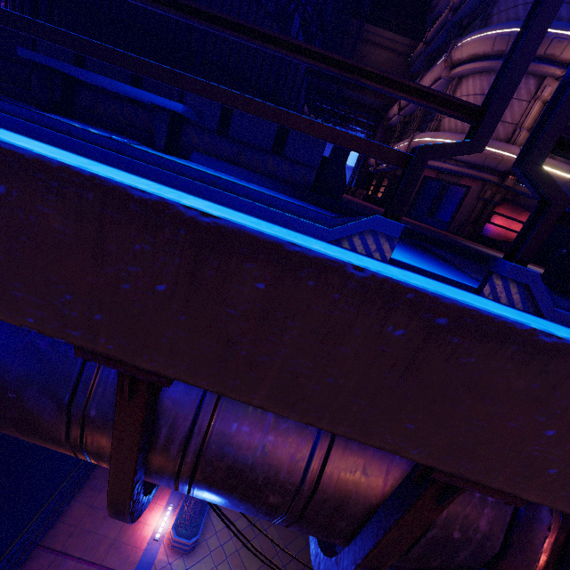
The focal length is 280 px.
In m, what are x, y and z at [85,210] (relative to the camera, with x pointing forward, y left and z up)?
(0.91, 0.63, 0.24)

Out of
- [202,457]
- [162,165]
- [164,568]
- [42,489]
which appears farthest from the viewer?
[42,489]

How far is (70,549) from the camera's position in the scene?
936 cm

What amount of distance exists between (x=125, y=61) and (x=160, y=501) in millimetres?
14666

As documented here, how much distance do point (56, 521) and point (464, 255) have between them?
1476cm

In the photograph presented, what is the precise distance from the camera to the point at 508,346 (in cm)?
92

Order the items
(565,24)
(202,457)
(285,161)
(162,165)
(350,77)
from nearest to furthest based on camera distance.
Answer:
1. (350,77)
2. (162,165)
3. (202,457)
4. (285,161)
5. (565,24)

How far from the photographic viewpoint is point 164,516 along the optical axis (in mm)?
10914

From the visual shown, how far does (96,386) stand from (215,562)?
41.8 ft

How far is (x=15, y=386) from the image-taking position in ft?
5.43

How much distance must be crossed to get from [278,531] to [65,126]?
1513 cm

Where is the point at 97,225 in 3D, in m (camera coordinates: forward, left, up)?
(0.92, 0.60, 0.19)

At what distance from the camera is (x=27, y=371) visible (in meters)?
1.65

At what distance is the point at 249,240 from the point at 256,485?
1.59m

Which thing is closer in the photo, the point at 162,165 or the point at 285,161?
the point at 162,165

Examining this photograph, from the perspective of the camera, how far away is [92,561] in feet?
30.4

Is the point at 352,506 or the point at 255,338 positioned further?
the point at 352,506

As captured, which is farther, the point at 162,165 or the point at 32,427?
the point at 32,427

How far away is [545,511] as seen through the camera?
1.63 meters

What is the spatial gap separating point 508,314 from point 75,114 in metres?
5.82

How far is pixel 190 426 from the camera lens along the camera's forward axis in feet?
5.48

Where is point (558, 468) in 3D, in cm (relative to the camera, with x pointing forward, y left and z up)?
(106, -102, -68)

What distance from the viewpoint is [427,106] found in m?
0.89
